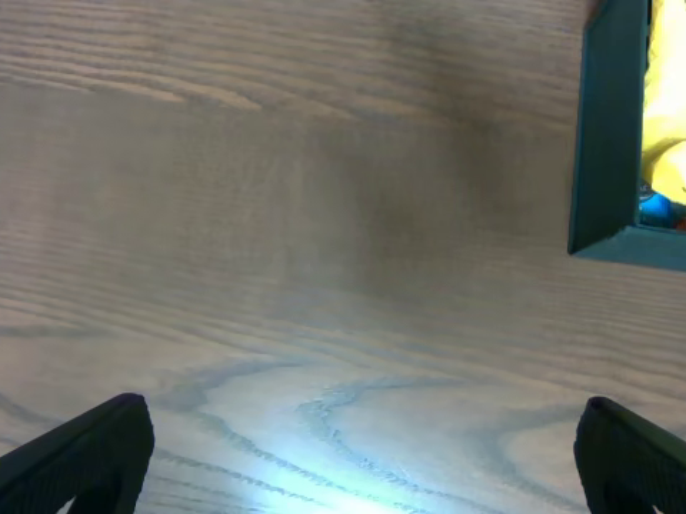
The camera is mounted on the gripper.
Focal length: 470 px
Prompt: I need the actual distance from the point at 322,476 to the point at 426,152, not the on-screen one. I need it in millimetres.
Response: 235 millimetres

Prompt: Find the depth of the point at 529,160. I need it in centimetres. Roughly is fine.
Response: 33 centimetres

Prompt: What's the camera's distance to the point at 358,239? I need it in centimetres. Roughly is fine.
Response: 33 centimetres

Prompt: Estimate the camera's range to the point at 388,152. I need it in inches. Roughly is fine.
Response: 13 inches

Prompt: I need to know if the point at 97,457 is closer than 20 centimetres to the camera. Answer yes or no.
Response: yes

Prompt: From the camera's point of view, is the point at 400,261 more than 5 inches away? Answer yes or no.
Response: yes

